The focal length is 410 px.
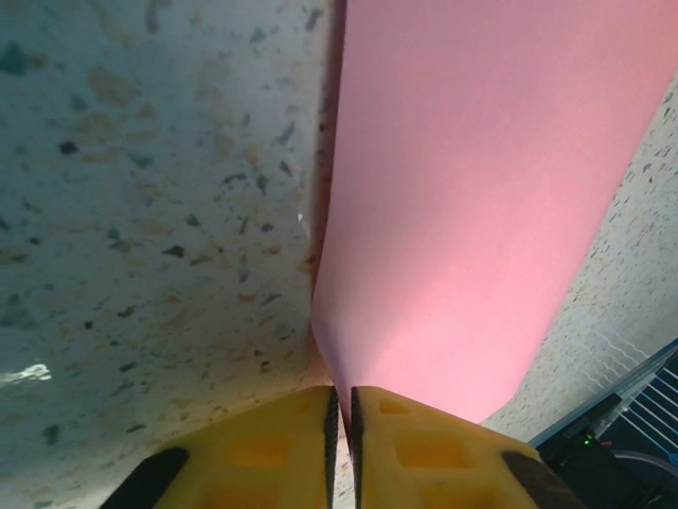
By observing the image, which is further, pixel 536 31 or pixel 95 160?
pixel 536 31

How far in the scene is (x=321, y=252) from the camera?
0.072 metres

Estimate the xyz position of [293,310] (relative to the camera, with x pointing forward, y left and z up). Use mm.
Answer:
(77, 8, -10)

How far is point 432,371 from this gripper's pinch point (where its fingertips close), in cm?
5.0

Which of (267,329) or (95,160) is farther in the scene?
(267,329)

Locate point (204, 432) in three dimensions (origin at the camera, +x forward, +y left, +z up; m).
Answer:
(0.068, 0.022, -0.029)

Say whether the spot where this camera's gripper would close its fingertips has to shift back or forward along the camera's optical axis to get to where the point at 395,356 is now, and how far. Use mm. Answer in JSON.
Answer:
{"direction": "forward", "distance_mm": 20}

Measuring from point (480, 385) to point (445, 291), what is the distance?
0.271ft

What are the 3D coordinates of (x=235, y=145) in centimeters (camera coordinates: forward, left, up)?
(5.2, 1.3, 1.4)

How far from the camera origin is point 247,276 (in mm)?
66

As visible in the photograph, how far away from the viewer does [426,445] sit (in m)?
0.069

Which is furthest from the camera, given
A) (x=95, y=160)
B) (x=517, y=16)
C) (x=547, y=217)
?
(x=547, y=217)

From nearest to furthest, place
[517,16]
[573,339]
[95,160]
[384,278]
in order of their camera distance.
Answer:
[95,160] → [517,16] → [384,278] → [573,339]

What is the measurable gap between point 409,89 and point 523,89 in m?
0.030

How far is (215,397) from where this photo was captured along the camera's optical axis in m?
0.079

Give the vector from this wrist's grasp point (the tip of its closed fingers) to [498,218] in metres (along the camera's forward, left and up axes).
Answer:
(0.008, -0.038, 0.043)

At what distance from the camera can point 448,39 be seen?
6.2 centimetres

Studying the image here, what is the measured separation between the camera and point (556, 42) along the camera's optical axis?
0.076 m

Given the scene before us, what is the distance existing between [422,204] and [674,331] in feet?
1.647

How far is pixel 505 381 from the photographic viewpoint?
0.187 m

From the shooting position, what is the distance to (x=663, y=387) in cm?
60.8

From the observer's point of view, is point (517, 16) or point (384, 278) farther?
point (384, 278)

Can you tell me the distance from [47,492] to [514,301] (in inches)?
5.15

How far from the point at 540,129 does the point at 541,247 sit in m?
0.047

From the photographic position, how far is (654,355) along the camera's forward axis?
1.544 ft

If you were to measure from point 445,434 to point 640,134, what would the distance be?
0.105 meters

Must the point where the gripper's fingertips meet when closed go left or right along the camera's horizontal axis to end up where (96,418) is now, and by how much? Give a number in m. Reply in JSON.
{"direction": "left", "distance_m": 0.040}
